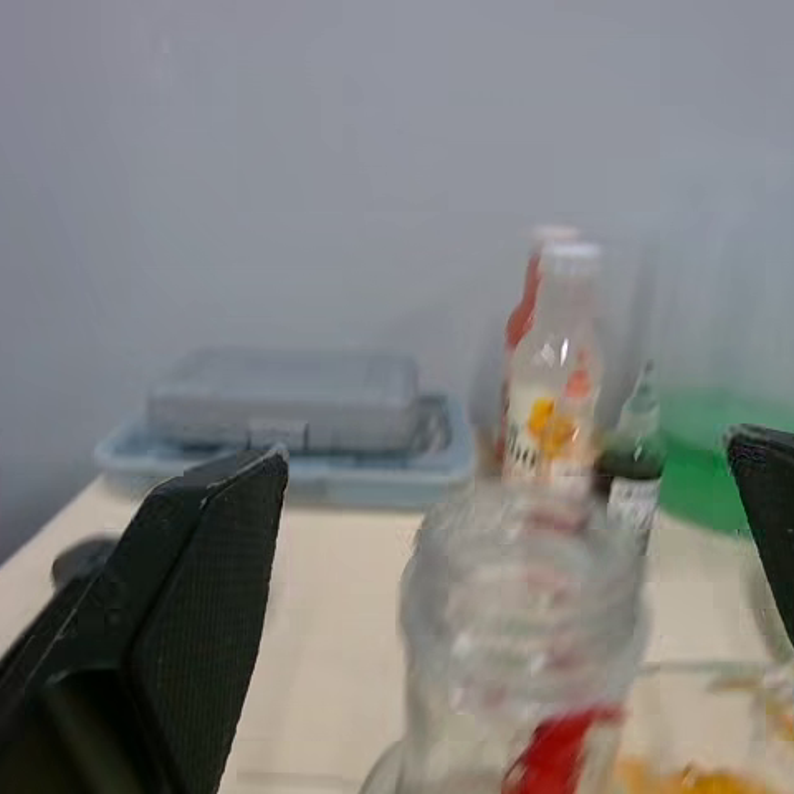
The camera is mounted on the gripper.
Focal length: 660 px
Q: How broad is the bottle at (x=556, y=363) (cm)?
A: 5.7
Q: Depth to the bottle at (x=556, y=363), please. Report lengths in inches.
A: 16.4
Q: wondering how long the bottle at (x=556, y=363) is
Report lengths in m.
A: 0.155
